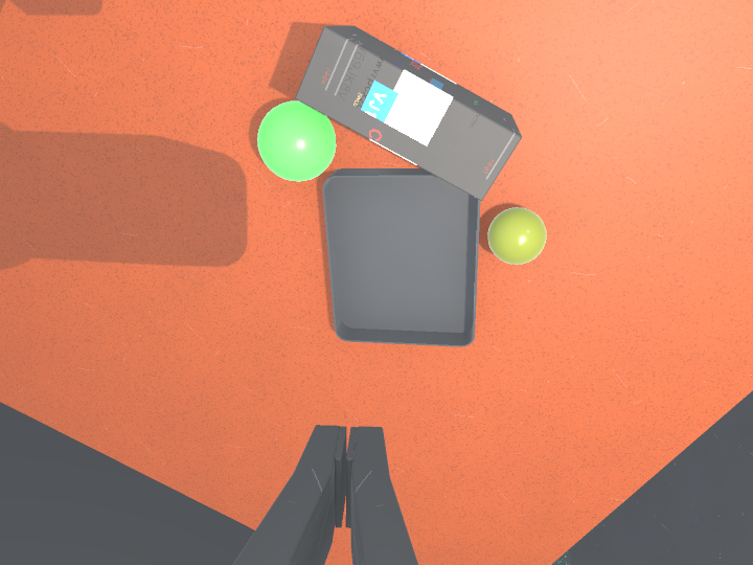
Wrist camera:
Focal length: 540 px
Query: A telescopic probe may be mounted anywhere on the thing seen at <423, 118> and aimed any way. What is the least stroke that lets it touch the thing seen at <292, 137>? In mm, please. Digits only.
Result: 14
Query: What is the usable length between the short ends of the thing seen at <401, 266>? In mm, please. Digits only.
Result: 143
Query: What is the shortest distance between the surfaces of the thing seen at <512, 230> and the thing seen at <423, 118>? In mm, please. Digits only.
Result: 34
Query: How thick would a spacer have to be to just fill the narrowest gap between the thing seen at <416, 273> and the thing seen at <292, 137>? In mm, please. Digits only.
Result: 7
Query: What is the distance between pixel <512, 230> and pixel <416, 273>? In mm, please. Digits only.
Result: 98
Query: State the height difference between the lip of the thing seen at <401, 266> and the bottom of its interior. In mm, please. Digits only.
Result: 21
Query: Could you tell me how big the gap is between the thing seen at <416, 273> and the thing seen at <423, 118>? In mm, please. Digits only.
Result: 4
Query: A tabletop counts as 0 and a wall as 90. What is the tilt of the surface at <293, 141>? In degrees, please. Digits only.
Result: 16
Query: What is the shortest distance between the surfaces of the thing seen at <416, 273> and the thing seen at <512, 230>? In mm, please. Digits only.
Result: 7
